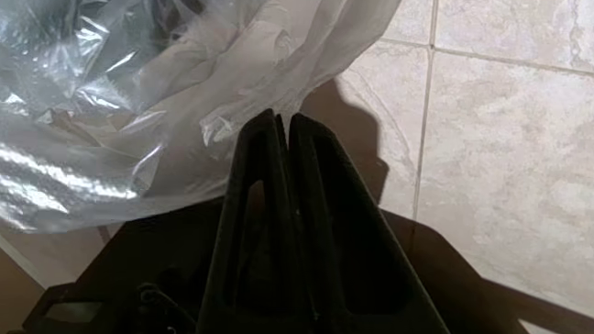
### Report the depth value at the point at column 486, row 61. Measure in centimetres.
about 41.2 cm

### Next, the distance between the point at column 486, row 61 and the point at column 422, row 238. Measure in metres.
about 0.225 m

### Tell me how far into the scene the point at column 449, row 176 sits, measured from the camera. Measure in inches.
about 20.1 in

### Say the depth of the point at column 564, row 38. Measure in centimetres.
about 37.8 cm

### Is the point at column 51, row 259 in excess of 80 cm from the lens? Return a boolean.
true

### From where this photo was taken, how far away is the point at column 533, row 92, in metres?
about 0.415 m

